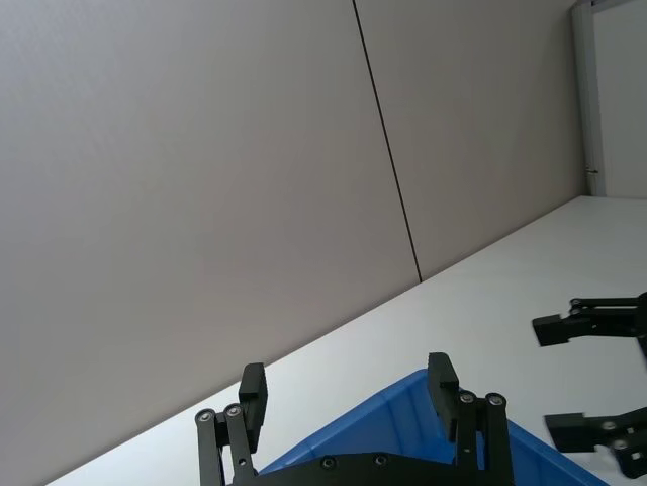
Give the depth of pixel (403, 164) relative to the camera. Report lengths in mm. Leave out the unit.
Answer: 600
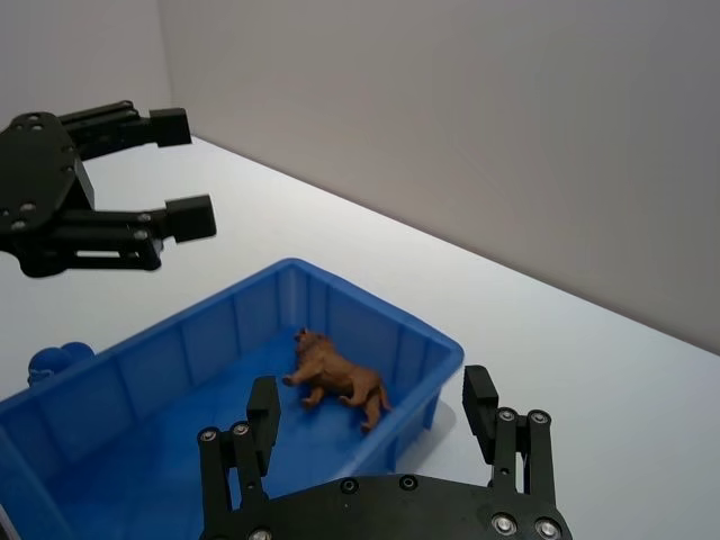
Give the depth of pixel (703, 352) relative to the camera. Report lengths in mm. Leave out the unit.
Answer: 421
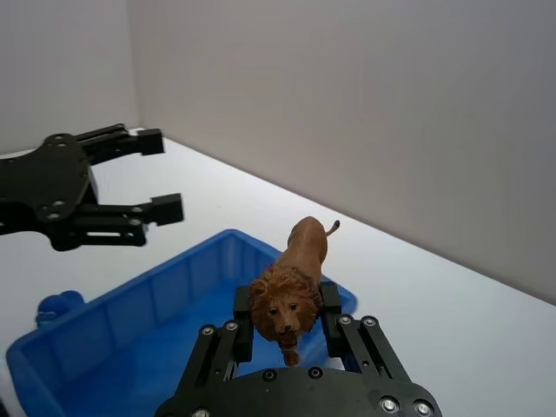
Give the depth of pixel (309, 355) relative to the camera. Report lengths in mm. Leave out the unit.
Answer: 271
